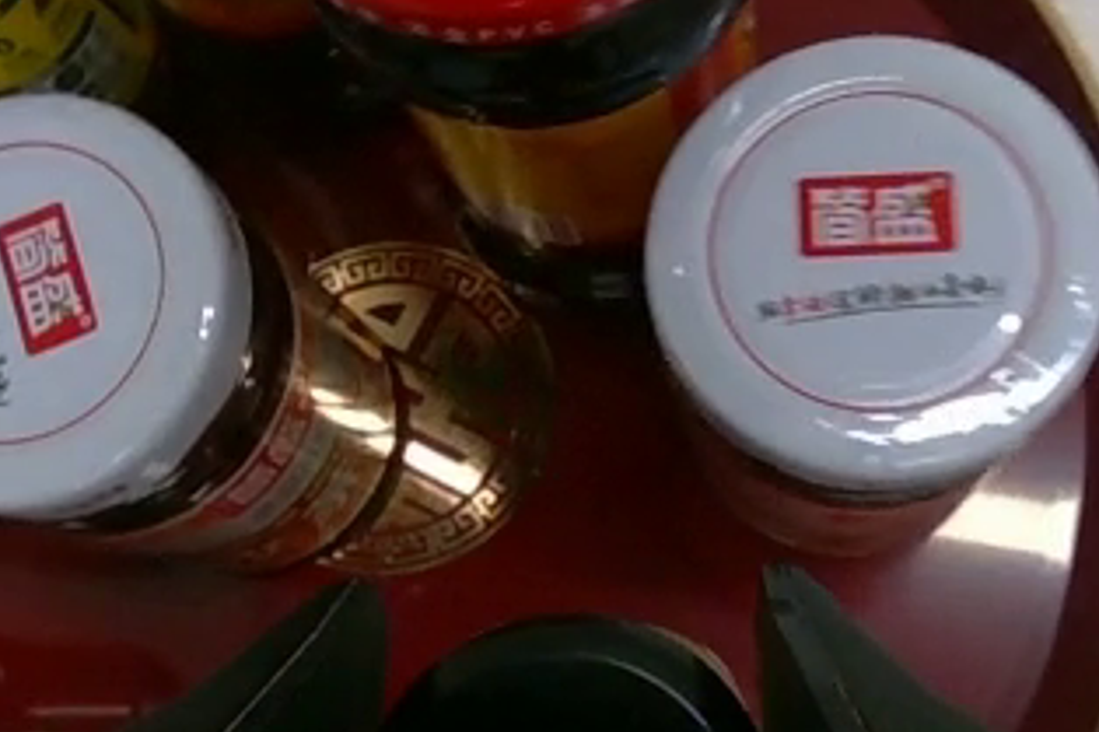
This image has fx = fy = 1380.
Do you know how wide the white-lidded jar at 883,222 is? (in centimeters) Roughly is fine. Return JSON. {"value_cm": 6}
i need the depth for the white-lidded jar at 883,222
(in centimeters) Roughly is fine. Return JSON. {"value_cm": 18}
